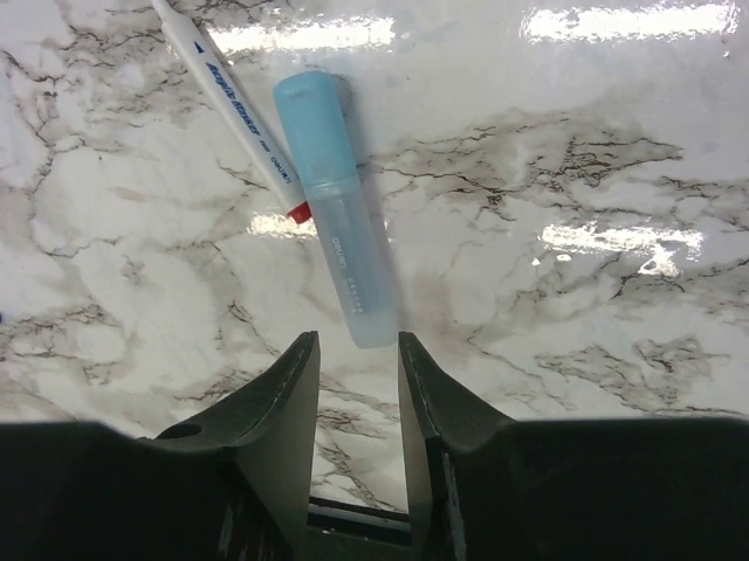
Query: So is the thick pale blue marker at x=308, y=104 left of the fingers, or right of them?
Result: left
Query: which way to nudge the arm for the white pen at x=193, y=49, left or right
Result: left
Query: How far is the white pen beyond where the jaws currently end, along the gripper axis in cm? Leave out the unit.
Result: 10.8
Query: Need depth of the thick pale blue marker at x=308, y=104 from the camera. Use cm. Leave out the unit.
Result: 16.8
